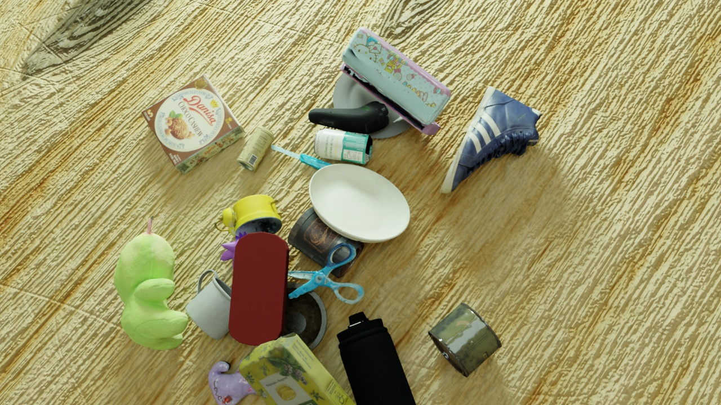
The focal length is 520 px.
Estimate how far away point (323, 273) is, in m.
0.83
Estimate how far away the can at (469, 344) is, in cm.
81.1
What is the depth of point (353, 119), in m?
0.94
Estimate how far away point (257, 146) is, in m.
0.95
